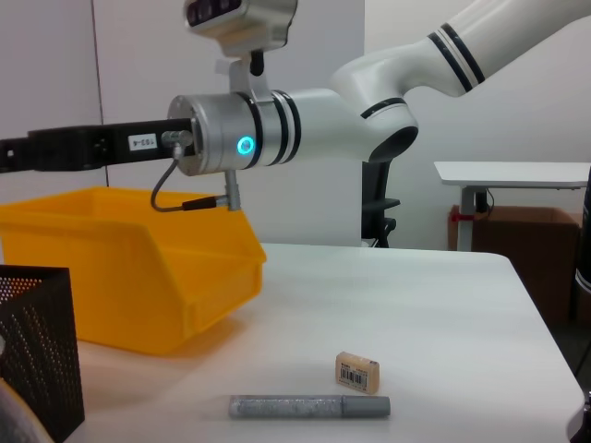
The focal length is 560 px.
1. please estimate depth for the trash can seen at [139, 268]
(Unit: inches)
About 18 in.
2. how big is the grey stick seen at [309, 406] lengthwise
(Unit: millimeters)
It measures roughly 110 mm.
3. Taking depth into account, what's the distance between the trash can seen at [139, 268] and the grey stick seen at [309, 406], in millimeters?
Somewhere around 176 mm.
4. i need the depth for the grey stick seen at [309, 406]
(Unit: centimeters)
Looks like 39 cm.
